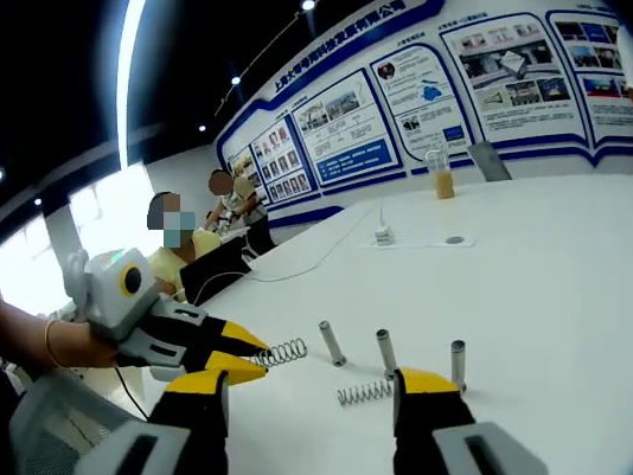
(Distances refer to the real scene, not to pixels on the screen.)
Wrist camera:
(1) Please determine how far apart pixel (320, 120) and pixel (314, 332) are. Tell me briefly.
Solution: distance from pixel (320, 120) to pixel (314, 332) is roughly 2.74 m
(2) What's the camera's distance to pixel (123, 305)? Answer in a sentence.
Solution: From the look of it, pixel (123, 305) is 0.15 m from the camera.
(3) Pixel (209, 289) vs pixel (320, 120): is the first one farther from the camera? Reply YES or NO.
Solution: NO
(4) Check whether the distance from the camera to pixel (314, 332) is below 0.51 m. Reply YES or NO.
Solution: YES
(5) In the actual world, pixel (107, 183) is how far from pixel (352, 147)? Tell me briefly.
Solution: distance from pixel (107, 183) to pixel (352, 147) is roughly 4.29 m
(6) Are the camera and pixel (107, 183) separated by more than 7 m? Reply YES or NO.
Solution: NO
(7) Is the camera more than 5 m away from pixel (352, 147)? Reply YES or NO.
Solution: NO
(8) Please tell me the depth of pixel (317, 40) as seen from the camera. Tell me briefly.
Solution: Looking through the camera, pixel (317, 40) is about 2.11 m away.
